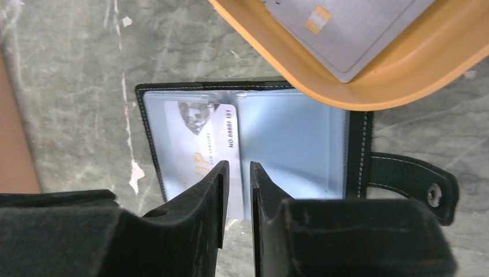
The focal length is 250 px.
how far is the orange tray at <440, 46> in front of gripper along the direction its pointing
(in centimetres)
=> 1.3 cm.
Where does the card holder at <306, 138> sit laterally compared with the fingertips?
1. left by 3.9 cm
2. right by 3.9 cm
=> 2. right by 3.9 cm
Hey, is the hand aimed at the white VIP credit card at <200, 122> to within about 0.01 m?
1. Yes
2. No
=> 2. No
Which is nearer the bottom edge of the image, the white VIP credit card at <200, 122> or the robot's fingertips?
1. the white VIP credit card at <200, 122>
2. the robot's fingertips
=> 2. the robot's fingertips
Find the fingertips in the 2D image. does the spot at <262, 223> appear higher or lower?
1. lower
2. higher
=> 1. lower
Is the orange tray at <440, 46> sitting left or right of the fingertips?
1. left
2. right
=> 2. right
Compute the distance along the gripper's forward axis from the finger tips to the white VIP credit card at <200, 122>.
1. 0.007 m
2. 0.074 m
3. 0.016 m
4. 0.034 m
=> 4. 0.034 m
